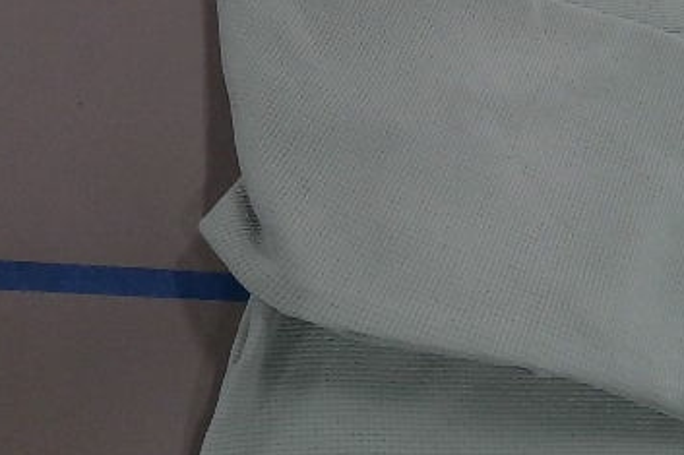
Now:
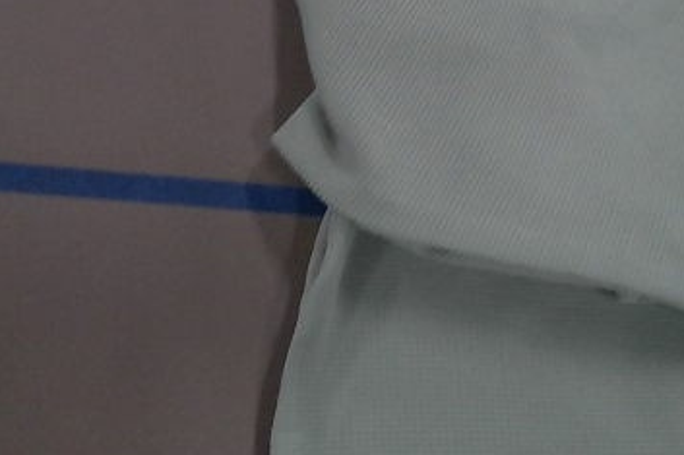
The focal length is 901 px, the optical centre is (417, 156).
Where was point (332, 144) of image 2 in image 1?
[255, 230]
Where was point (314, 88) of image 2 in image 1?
[240, 174]
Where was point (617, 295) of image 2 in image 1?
[529, 371]
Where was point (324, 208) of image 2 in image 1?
[248, 293]
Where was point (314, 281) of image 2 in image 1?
[238, 365]
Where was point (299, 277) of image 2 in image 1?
[223, 361]
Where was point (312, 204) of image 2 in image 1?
[236, 290]
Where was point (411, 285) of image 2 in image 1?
[332, 367]
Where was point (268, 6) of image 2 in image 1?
[197, 93]
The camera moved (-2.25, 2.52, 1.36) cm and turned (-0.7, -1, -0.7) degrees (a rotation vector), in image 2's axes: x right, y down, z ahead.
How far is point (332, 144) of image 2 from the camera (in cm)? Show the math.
Same point in image 1: (255, 230)
Lens distortion: small
Without the rotation = (255, 230) rotated by (0.7, 1, 0.7) degrees = (271, 217)
Shift in y = 217 - 144 = 73 px
Pixels from centre = 217 - 156 = 61 px
Depth = (focal length × move down - pixels from centre × move ahead) / shift = (901 × 2.52 - 61 × 1.36) / 73 = (2270.52 - 82.96) / 73 = 2187.56 / 73 = 30.0 cm
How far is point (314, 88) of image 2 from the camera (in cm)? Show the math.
Same point in image 1: (240, 174)
Lens distortion: small
Without the rotation = (240, 174) rotated by (0.7, 1, 0.7) degrees = (256, 161)
Shift in y = 161 - 88 = 73 px
Pixels from centre = 161 - 156 = 5 px
Depth = (focal length × move down - pixels from centre × move ahead) / shift = (901 × 2.52 - 5 × 1.36) / 73 = (2270.52 - 6.8) / 73 = 2263.72 / 73 = 31.0 cm
